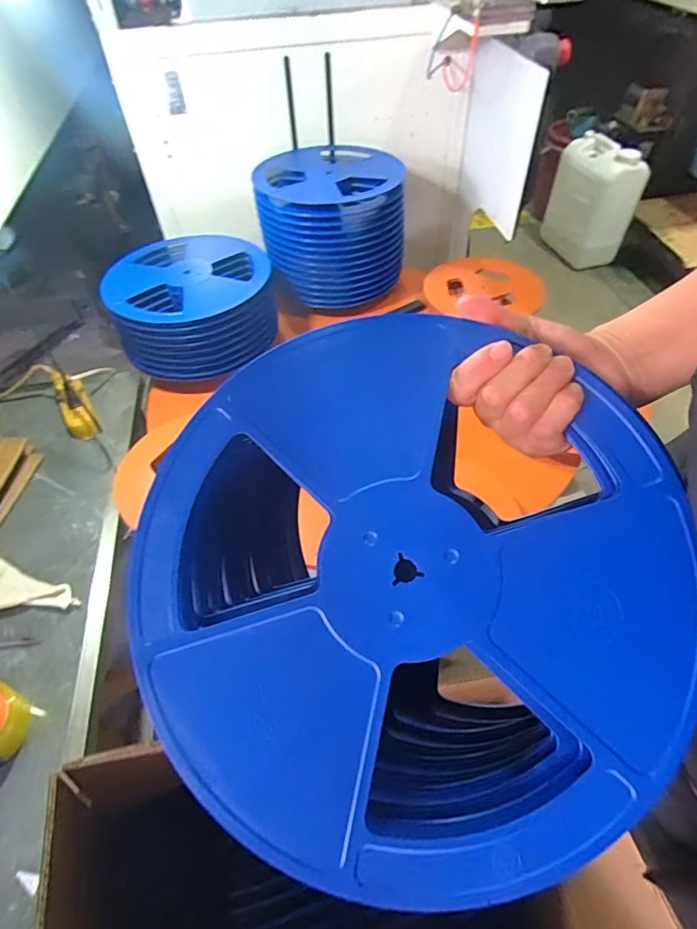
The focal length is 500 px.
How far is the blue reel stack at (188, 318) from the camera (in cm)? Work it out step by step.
Edges: (103, 306), (277, 306)
True size ≈ 34.4 cm
Size in pixels = 277 - 103 = 174 px
Distance = focal length · true size / size in pixels = 500 · 34.4 / 174 = 98.9 cm
